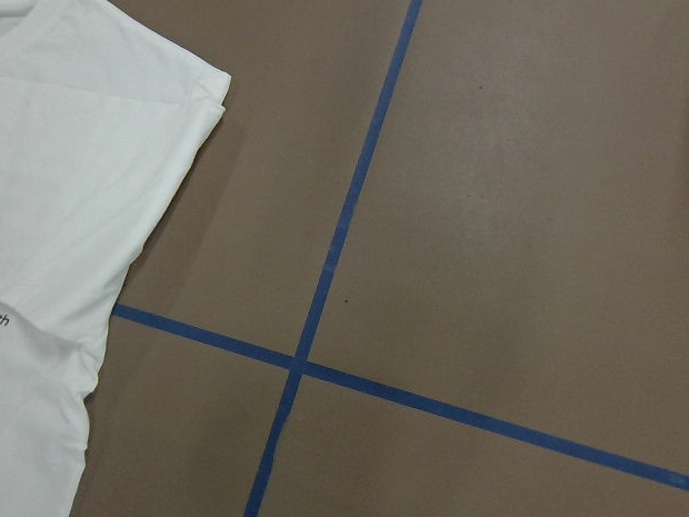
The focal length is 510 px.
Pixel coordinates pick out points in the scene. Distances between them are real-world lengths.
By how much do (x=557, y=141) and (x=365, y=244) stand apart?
0.591 feet

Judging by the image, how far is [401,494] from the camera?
364 millimetres

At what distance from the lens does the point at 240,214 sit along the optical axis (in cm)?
42.0

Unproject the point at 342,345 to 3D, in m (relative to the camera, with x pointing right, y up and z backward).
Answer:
(-0.001, -0.066, -0.390)

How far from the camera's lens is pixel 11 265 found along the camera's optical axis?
1.345 feet

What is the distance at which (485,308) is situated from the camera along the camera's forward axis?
15.44 inches

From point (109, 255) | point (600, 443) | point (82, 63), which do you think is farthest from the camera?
point (82, 63)

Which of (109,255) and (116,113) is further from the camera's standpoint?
(116,113)

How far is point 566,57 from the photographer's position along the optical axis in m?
0.440

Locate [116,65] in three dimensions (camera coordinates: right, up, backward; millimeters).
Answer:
(-204, 173, -458)

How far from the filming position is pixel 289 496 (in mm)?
366

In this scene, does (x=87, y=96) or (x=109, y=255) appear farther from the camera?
(x=87, y=96)

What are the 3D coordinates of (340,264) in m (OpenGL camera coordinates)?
(-0.003, -0.004, -0.406)

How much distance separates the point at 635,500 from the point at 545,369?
105 millimetres

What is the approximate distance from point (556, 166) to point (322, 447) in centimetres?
28.7

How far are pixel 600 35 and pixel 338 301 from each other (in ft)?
1.063

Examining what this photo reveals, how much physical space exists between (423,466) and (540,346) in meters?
0.123

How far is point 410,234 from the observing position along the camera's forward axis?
1.342ft

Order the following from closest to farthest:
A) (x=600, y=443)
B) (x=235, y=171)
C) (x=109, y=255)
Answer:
(x=600, y=443)
(x=109, y=255)
(x=235, y=171)

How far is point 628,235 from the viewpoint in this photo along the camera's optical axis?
1.317 feet

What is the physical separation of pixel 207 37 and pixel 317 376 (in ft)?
1.030

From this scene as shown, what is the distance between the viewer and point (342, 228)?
1.354 feet

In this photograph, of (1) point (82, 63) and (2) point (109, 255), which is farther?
(1) point (82, 63)
